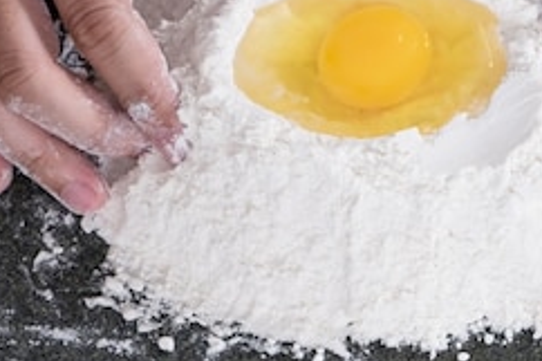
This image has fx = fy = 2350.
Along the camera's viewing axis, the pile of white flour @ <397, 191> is 27 inches out.
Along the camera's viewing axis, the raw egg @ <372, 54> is 28 inches out.
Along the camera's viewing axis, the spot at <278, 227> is 27 inches out.
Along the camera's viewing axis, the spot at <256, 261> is 28 inches out.
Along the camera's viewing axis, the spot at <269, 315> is 28 inches out.
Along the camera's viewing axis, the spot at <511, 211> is 27 inches out.
